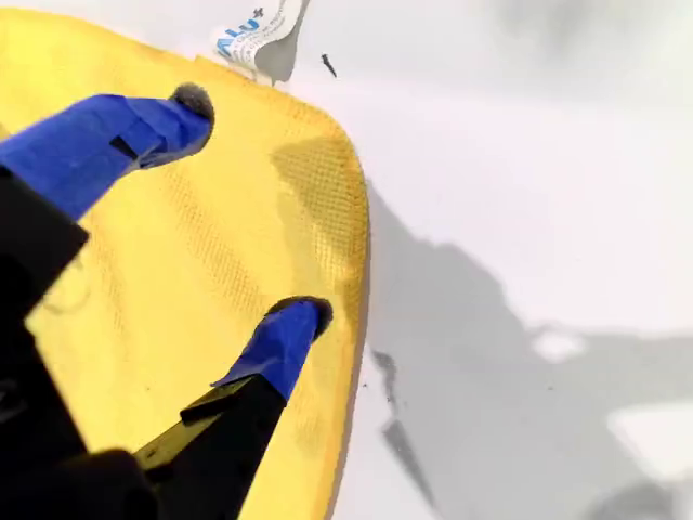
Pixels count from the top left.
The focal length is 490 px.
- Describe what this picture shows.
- A gripper with two blue-wrapped, dark-tipped fingers is over a yellow cloth with a white tag, lying on a white surface with shadows across it.
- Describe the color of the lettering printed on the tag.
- Blue
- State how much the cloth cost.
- Can't tell from the photo
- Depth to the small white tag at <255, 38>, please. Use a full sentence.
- Judging by eye, the small white tag at <255, 38> is 16.4 cm from the camera.
